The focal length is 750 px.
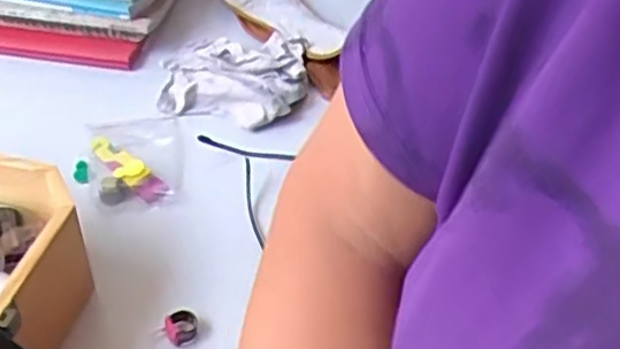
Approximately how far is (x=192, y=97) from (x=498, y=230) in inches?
21.06

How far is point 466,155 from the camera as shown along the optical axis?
25.3cm

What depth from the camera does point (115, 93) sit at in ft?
2.58

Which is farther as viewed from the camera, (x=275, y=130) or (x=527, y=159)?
(x=275, y=130)

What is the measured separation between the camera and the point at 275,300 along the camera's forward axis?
12.24 inches

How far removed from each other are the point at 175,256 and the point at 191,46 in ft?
0.89

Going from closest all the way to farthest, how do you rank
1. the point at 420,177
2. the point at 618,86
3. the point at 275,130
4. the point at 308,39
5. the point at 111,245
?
1. the point at 618,86
2. the point at 420,177
3. the point at 111,245
4. the point at 275,130
5. the point at 308,39

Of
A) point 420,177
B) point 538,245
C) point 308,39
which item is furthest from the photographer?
point 308,39

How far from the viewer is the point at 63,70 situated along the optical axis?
0.77 meters

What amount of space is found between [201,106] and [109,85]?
0.13 metres

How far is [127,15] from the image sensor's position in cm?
76.3

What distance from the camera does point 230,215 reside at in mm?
634

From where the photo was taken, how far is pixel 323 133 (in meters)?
0.32

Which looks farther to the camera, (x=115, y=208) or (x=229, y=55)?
(x=229, y=55)

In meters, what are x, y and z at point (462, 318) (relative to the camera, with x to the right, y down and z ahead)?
(0.046, 0.043, 0.227)

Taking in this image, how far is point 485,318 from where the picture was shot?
0.22 m

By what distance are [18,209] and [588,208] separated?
1.479 ft

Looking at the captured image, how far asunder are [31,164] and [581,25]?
0.42 m

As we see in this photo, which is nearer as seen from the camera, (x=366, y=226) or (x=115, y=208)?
(x=366, y=226)

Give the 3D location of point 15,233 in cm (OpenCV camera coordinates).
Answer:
(-20.4, 4.1, 52.2)

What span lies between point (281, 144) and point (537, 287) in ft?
1.59

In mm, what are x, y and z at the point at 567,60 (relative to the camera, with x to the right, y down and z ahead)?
(65, -29, 191)

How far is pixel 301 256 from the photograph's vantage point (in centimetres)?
30.6
